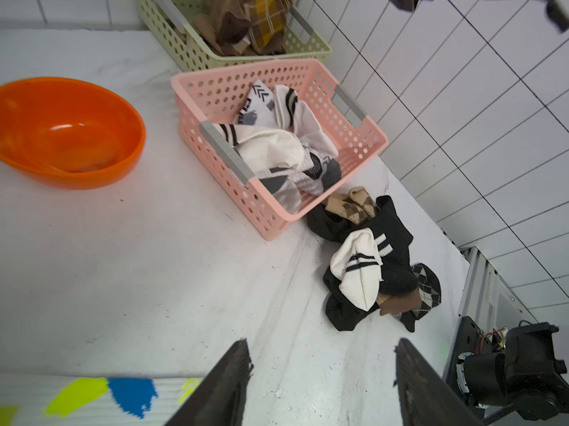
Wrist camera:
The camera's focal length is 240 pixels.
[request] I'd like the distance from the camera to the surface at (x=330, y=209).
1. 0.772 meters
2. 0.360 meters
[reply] 2
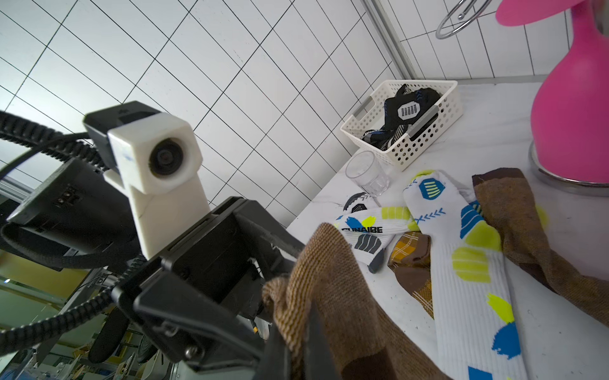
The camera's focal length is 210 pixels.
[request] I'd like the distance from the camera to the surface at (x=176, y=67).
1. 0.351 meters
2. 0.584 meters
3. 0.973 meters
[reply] 2
